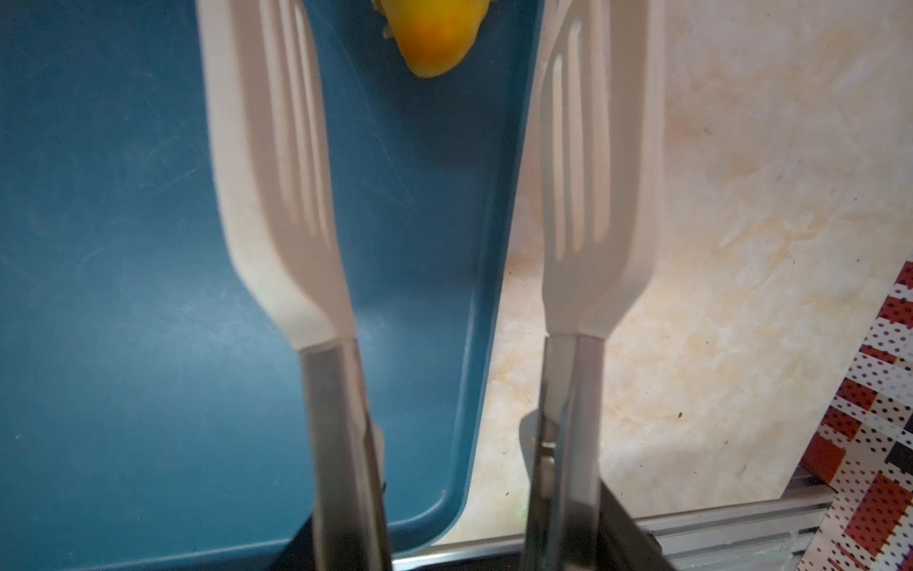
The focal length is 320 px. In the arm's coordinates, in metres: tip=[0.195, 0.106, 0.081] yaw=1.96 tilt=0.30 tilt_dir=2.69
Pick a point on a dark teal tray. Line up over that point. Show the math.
Dark teal tray: pixel (157, 465)
Where the gripper would land: (428, 350)
Gap right in the picture ≈ -0.123 m
Gap up in the picture ≈ -0.040 m
Picture right, in the arm's axes = (cos(yaw), sin(yaw)) = (cos(1.96), sin(1.96)) = (-0.379, 0.925)
Picture up, in the arm's axes = (-sin(yaw), cos(yaw)) = (-0.925, -0.379)
Move = gap right × picture right + gap up × picture up = -0.123 × (-0.379, 0.925) + (-0.040) × (-0.925, -0.379) = (0.084, -0.099) m
Goal = tip + move = (0.195, 0.106) + (0.084, -0.099) = (0.279, 0.007) m
Length of the move = √(0.084² + (-0.099)²) = 0.130 m
Lined up to begin with (within 0.02 m)? 0.130 ≥ 0.02, so no
